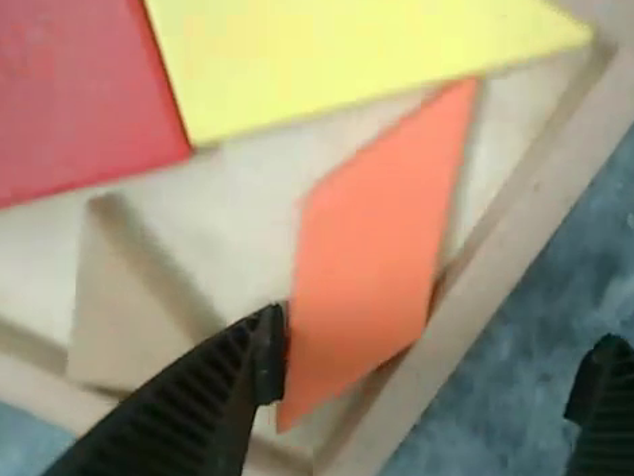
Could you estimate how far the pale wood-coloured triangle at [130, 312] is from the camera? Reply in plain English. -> 0.116 m, roughly.
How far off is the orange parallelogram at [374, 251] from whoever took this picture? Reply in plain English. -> I'd estimate 0.111 m.
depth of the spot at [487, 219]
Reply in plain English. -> I'd say 0.113 m.
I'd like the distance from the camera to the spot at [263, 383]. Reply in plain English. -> Estimated at 0.115 m.
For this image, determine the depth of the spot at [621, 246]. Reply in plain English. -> I'd estimate 0.120 m.
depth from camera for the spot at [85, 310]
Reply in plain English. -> It's 0.116 m away.
